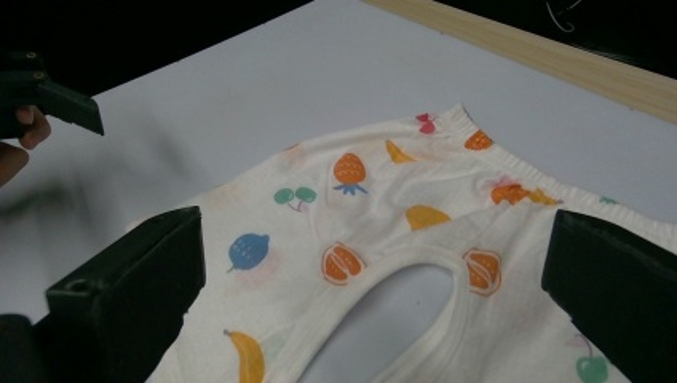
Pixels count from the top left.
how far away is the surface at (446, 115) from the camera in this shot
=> Approximately 27.4 cm
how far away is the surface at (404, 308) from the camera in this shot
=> Approximately 19.8 cm
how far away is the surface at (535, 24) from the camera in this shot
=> Approximately 129.9 cm
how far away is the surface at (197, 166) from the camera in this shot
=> Approximately 29.9 cm
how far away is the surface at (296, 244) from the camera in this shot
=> Approximately 23.2 cm
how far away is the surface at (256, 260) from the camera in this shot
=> Approximately 22.8 cm
